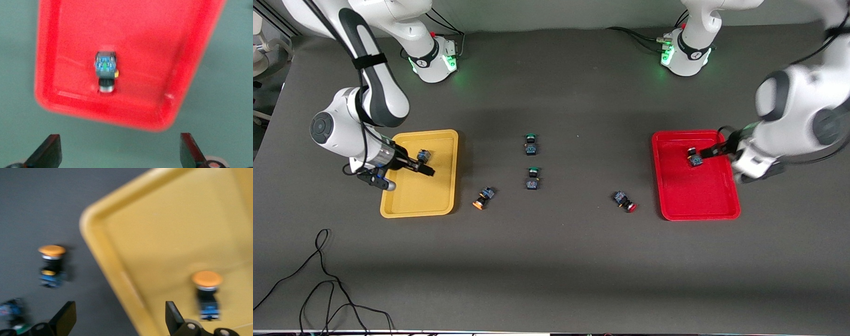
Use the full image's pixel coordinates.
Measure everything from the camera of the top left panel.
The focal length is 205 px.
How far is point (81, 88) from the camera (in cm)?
39.9
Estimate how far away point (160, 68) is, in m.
0.382
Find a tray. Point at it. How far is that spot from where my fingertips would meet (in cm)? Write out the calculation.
Where the fingertips would meet: at (121, 146), depth ≈ 16.4 cm
Tray: at (138, 4), depth ≈ 33.2 cm
Forward = object depth - fingertip depth = 33.2 - 16.4 = 16.8 cm
Right of the fingertips ≈ 1.7 cm
Down from the fingertips ≈ -16.8 cm
Straight-line distance = √(forward² + right² + down²) = √(16.8² + 1.7² + (-16.8)²) = 23.8 cm
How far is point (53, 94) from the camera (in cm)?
39.4
